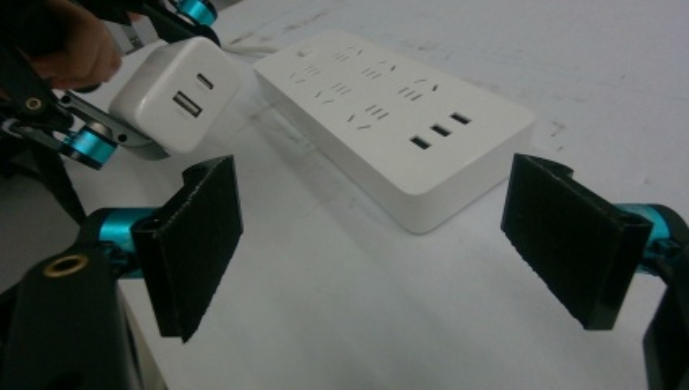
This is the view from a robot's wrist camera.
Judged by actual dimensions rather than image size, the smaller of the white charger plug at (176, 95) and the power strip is the white charger plug.
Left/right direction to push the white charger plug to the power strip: right.
